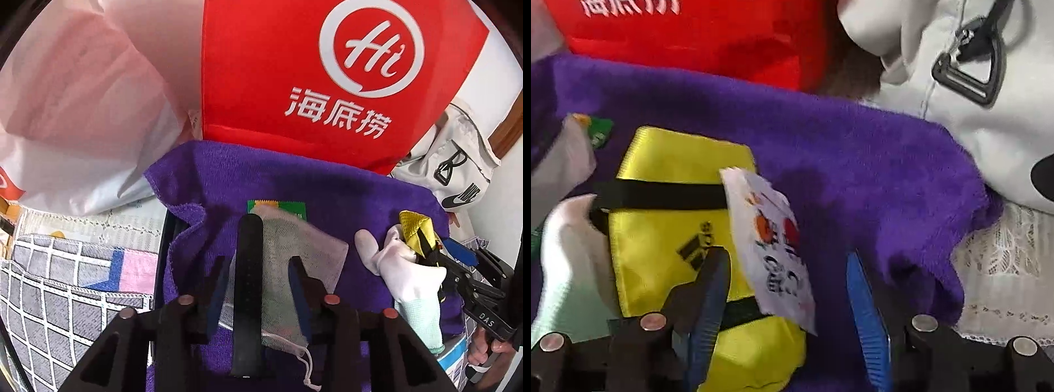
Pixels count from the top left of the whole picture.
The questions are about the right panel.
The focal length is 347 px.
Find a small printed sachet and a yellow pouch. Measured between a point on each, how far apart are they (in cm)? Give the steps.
Small printed sachet: pixel (776, 241), depth ≈ 12.8 cm
Yellow pouch: pixel (681, 236), depth ≈ 12.1 cm
Gap in the image plane ≈ 3.5 cm
Depth gap = 12.8 - 12.1 = 0.7 cm
Straight-line distance = √(gap in the image plane² + depth gap²) = √(3.5² + 0.7²) = 3.6 cm
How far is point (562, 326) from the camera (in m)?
0.092
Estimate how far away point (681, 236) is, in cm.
12.1
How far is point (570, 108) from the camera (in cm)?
24.7
